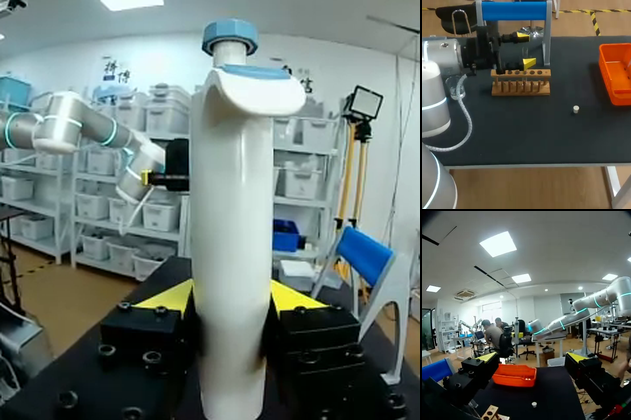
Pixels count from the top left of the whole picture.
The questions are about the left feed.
Prompt: which one is more distant the surface at x=352, y=7 or the surface at x=382, y=267
Response: the surface at x=352, y=7

Prompt: Which is further into the scene, the surface at x=45, y=32 or the surface at x=360, y=103?
Response: the surface at x=45, y=32

Prompt: Report the depth value at the surface at x=285, y=272.
Response: 87 centimeters

Prompt: What distance separates the surface at x=406, y=149 from the camera?
Response: 235 centimeters

Prompt: Work out how far the surface at x=285, y=272 is from the surface at x=45, y=32.
Response: 373 centimeters

Prompt: The surface at x=78, y=27 is how far from the camera?
Response: 248 centimeters

